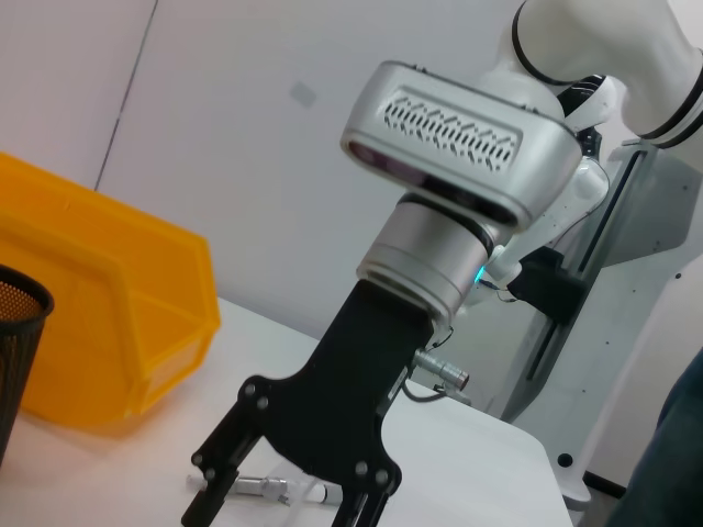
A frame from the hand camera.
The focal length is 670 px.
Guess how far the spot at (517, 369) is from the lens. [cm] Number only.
201.1

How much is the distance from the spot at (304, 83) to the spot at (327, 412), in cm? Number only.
57.0

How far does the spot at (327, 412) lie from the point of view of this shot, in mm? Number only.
296

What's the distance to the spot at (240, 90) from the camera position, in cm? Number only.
79.8

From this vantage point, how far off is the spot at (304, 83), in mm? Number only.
790

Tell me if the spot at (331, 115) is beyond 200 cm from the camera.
no

